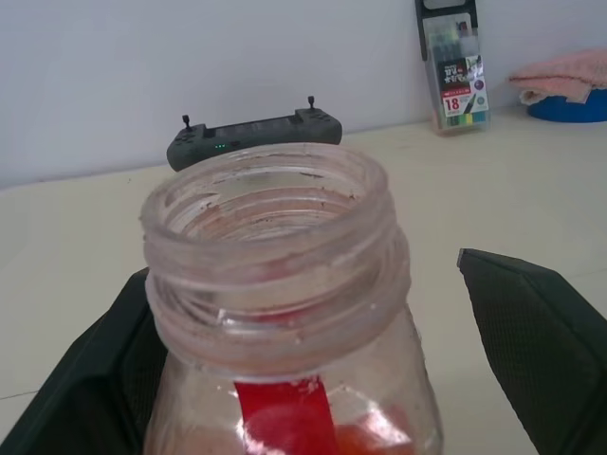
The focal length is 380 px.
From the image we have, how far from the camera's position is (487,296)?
8.6 cm

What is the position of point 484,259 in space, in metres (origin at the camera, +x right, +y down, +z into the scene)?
(0.042, 0.007, 0.087)

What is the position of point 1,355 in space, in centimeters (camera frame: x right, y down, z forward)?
(-20.5, 8.6, 25.0)

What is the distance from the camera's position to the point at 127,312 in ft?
0.227

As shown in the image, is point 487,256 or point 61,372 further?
point 487,256

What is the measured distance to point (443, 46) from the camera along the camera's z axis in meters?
0.500

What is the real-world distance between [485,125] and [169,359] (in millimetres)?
584

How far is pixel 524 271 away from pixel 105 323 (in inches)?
3.20

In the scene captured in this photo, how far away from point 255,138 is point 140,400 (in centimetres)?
40.9

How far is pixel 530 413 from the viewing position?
0.071m

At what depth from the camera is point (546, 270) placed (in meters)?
0.076

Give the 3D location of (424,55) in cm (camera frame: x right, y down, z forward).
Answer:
(16.6, -24.1, 51.4)

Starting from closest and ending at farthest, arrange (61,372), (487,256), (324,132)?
1. (61,372)
2. (487,256)
3. (324,132)

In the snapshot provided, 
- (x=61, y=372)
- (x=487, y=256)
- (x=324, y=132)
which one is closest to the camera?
(x=61, y=372)

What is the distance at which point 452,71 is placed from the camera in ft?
1.636

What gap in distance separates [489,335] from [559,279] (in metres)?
0.020

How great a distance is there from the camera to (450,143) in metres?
0.502

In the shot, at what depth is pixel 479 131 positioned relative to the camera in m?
0.528

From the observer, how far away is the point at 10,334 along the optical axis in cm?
26.8

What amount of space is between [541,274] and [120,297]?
8.4 centimetres

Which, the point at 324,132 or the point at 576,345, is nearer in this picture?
the point at 576,345

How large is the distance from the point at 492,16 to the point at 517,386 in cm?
60.3
